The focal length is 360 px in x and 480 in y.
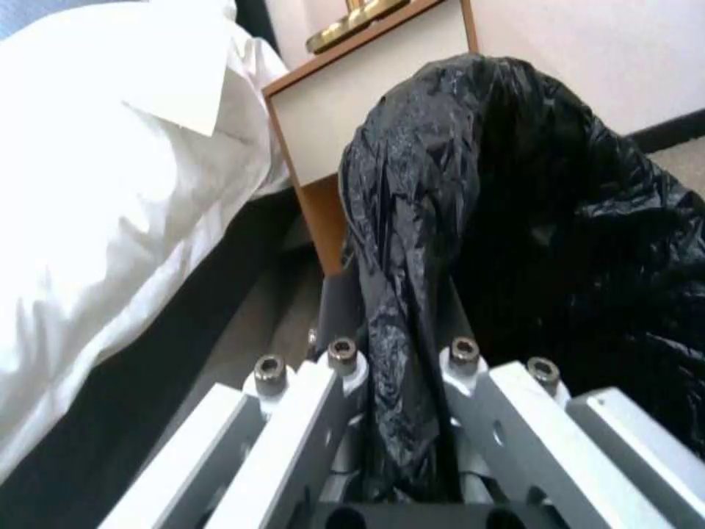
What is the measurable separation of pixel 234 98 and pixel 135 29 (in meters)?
0.136

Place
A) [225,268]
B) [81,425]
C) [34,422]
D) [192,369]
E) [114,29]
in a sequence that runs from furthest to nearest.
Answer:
[225,268] → [192,369] → [114,29] → [81,425] → [34,422]

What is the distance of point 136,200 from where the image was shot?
0.429 meters

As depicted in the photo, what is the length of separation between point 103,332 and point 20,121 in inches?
7.25

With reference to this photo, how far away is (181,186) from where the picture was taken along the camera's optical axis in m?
0.490

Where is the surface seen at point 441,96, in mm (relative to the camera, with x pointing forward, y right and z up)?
(132, 32, 47)

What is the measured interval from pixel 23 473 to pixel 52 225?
17.8 centimetres

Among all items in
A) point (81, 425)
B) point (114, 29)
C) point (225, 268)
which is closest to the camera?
point (81, 425)

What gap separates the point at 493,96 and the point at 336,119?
0.550 m

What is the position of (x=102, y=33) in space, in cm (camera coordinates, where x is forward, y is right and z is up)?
(46.6, -33.4, 23.0)

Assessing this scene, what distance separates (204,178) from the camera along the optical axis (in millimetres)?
528

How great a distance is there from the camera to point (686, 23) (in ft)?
2.410

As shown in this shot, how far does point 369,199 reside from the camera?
119 millimetres

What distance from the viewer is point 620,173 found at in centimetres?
17.4

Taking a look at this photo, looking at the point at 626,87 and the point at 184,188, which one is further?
the point at 626,87

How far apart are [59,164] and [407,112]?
41.5 cm

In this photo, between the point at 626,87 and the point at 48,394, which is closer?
the point at 48,394

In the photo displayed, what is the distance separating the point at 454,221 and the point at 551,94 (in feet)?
0.283

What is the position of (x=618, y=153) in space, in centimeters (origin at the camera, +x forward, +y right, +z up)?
(17.2, 12.8, 4.1)

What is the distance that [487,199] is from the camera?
16.5cm

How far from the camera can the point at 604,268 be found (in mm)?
182

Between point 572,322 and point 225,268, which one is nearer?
point 572,322

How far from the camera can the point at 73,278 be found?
354 mm
